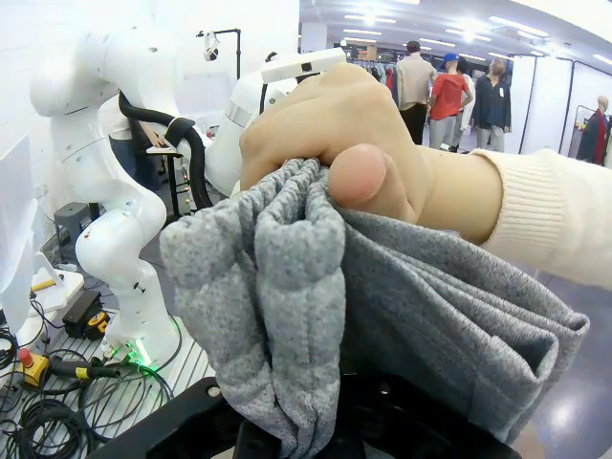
[request] I need to know which is nearer the camera, the point at (348,40) or the point at (142,316).
[reply] The point at (142,316) is the nearer one.
[request] What is the depth value of the point at (560,420)? Give it in cm.
[reply] 125 centimeters or so.
[request] Is the point at (307,301) farther from the camera than the point at (411,89), or is it the other way around?
[reply] The point at (411,89) is the farther one.
